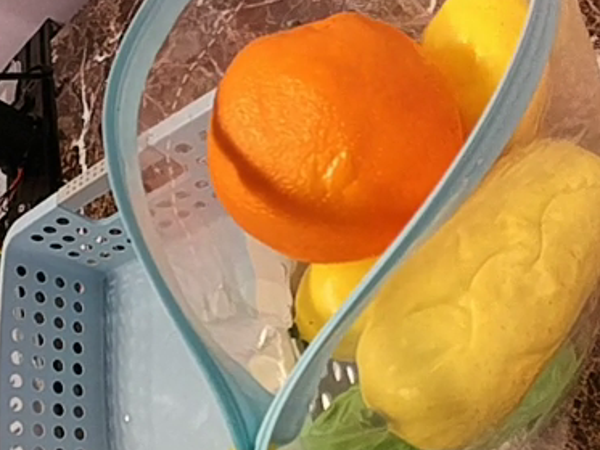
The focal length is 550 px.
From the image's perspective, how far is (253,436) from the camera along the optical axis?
86 mm

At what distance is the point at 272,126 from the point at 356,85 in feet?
0.076

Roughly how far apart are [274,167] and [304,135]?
0.037 ft

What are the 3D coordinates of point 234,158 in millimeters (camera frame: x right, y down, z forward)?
(-17, -17, 142)

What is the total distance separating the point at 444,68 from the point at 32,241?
284 millimetres

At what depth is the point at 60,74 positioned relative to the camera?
0.548 meters

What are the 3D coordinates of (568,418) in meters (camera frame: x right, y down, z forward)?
(0.115, 0.081, 0.205)

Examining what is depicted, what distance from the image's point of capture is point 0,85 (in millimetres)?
626

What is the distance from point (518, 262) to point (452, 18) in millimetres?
86

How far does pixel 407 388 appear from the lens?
0.366 ft

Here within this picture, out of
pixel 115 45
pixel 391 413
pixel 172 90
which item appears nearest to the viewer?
pixel 391 413

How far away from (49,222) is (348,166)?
24.9 cm

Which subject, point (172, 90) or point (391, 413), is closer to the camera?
point (391, 413)

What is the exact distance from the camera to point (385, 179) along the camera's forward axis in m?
0.134

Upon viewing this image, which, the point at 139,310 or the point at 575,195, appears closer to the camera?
the point at 575,195

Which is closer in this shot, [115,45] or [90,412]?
[90,412]

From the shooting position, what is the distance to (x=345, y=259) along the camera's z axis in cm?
14.9

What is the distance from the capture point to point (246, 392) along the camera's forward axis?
0.095 metres

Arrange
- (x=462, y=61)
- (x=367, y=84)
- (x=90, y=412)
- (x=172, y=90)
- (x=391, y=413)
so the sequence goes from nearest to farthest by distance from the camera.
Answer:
(x=391, y=413) → (x=367, y=84) → (x=462, y=61) → (x=90, y=412) → (x=172, y=90)

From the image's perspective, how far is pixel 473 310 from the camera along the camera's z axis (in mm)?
115

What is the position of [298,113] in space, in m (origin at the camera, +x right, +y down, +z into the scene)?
(0.000, -0.027, 0.133)

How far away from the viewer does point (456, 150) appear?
0.141 m

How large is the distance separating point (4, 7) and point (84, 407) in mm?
524
